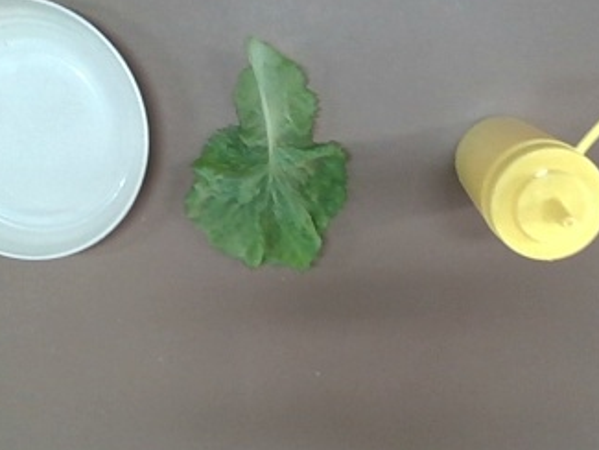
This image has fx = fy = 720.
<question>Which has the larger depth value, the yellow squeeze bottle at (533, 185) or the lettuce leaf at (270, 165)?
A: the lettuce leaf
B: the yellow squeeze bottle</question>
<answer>A</answer>
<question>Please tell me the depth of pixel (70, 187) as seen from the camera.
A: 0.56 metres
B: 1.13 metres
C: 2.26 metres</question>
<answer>A</answer>
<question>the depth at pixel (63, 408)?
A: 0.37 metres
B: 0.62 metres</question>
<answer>B</answer>
